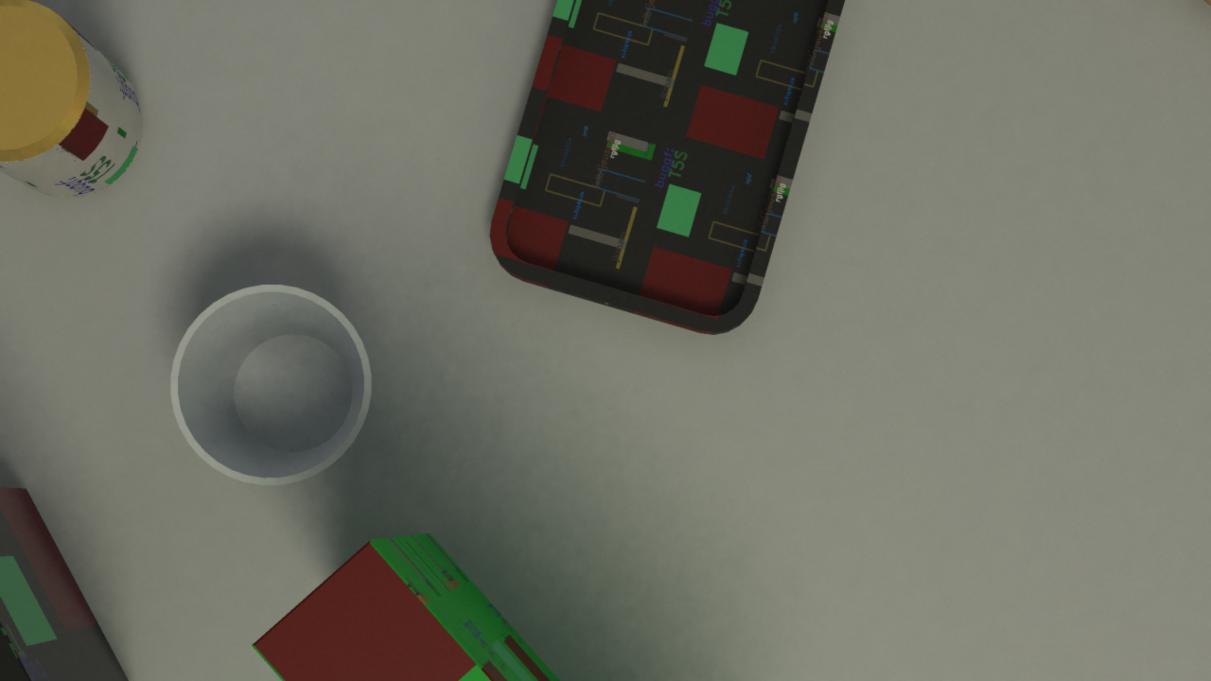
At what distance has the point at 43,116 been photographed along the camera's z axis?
981mm

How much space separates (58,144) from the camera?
38.79 inches

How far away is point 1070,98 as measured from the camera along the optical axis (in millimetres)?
1104

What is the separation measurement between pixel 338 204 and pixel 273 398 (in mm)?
91

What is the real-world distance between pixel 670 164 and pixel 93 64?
0.849 feet

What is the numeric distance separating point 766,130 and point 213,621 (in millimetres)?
327

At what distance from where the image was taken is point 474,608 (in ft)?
3.21

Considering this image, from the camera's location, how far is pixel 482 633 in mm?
917

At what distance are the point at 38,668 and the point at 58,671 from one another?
2.8 cm

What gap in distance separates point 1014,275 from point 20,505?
1.464 feet

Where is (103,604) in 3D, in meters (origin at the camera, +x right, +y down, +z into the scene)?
(-0.221, 0.116, 1.089)

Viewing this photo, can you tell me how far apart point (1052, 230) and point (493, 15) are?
26.7 cm

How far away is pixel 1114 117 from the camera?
110.4cm

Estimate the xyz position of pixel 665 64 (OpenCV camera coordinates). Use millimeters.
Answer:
(27, -123, 1102)

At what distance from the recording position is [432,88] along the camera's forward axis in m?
1.10

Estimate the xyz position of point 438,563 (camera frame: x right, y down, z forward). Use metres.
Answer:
(-0.067, 0.090, 0.998)

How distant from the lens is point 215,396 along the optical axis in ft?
3.50

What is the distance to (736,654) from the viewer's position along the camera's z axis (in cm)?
108.7
